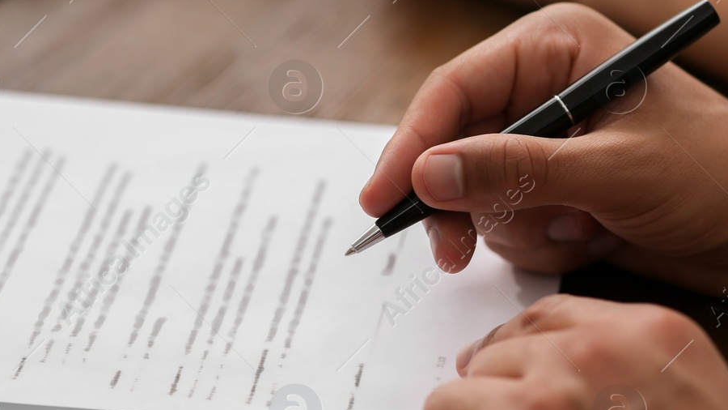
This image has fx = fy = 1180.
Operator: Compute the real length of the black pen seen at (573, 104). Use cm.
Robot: approx. 13.9 centimeters
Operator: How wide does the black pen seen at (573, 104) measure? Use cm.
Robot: approx. 1.1 centimeters
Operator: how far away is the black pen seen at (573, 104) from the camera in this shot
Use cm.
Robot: approx. 37.2 centimeters
